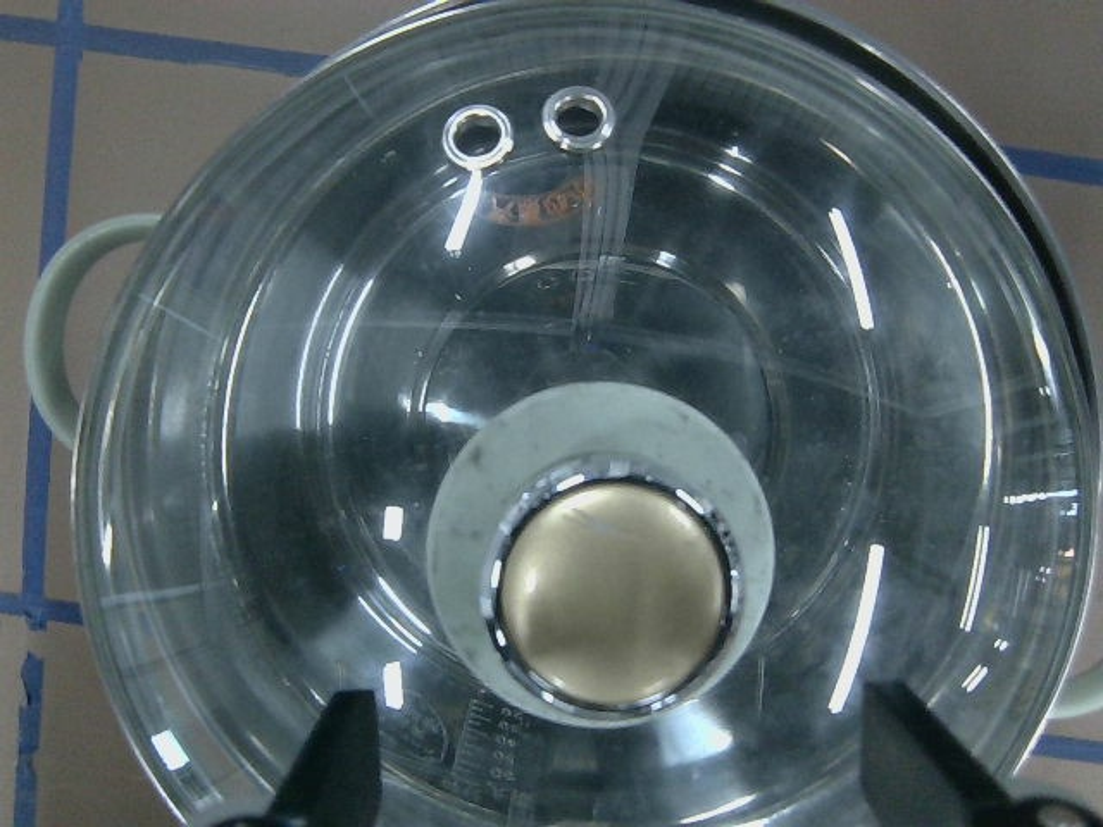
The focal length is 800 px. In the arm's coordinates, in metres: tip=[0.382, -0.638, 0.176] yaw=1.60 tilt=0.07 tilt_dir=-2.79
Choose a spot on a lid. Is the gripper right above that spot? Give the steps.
Lid: at (592, 388)
Going straight down, the gripper lands at: (594, 530)
Gap right in the image ≈ -0.003 m
Gap up in the image ≈ 0.063 m
Image right, in the arm's axes = (cos(yaw), sin(yaw)) = (cos(1.60), sin(1.60)) = (-0.029, 1.000)
Image up, in the arm's axes = (-sin(yaw), cos(yaw)) = (-1.000, -0.029)
Move = gap right * image right + gap up * image up = -0.003 * (-0.029, 1.000) + 0.063 * (-1.000, -0.029) = (-0.063, -0.005) m
Goal = tip + move = (0.382, -0.638) + (-0.063, -0.005) = (0.319, -0.643) m
Distance to move = sqrt((-0.063)^2 + (-0.005)^2) = 0.063 m
Lined up (within 0.02 m)? 0.063 >= 0.02, so no
